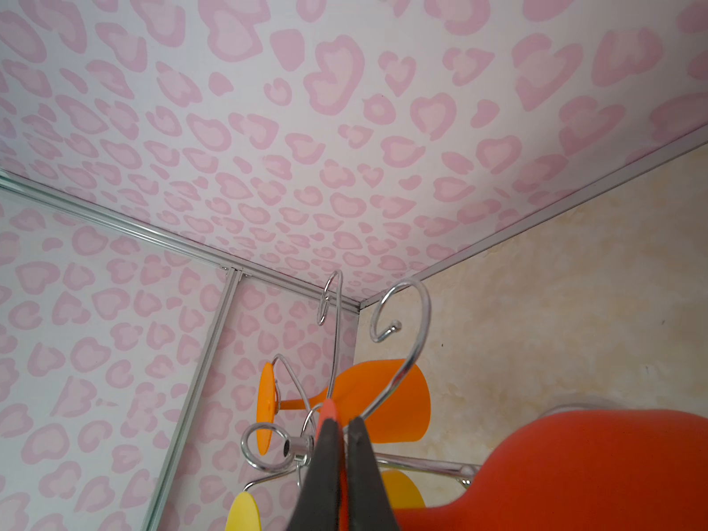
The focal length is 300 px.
How far away from the viewer does the surface at (455, 271) sit? ~61.3cm
Which one is more in the foreground, the surface at (283, 200) or the surface at (151, 362)? the surface at (283, 200)
Can you tell how far the surface at (521, 215) is from the camera? ~52.6cm
So how far is the surface at (283, 200) from the surface at (213, 466)? ~61.5cm
